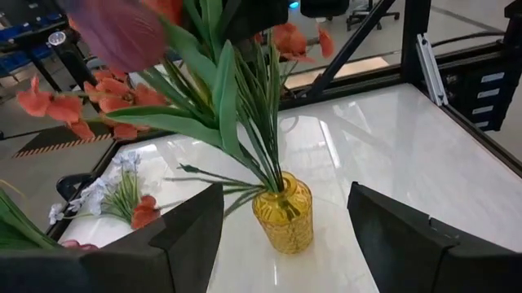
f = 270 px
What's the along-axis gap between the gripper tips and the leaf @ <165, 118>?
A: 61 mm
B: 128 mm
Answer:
A
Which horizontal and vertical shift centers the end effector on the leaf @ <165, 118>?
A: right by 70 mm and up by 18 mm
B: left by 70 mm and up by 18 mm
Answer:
B
